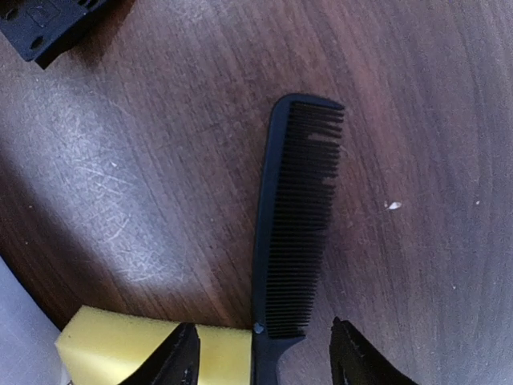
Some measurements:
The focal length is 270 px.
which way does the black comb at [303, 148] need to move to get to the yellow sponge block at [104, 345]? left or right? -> left
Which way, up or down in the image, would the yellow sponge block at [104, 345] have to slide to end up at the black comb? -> up
